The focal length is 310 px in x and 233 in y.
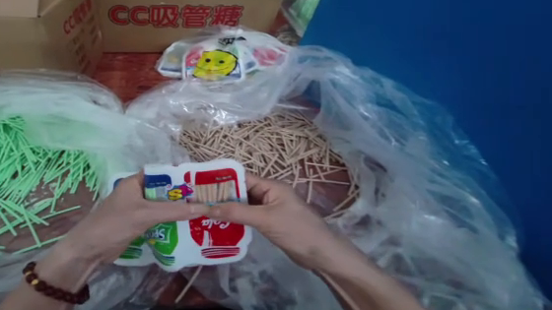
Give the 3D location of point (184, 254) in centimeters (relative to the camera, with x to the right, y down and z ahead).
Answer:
(-8.9, 12.6, 32.2)

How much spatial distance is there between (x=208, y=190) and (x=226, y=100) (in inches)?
9.80

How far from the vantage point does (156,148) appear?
16.07 inches

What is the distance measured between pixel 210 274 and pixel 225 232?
11.2 centimetres

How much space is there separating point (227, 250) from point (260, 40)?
0.51 metres

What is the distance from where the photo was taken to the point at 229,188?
0.31 m

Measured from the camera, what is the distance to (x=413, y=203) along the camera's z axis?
0.49 m

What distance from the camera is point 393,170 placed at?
534 millimetres

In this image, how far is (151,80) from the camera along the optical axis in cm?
62.5

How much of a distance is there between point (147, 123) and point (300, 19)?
0.54m

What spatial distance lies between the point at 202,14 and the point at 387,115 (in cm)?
44.8

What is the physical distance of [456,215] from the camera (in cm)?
48.2

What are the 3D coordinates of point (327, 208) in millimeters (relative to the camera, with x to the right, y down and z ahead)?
(63, 95, 533)

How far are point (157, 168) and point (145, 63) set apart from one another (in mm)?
509

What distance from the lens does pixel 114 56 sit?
0.65 meters

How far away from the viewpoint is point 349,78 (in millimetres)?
496

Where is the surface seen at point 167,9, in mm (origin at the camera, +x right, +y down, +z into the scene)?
(-210, -409, 573)

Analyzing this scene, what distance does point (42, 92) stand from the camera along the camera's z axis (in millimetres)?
342
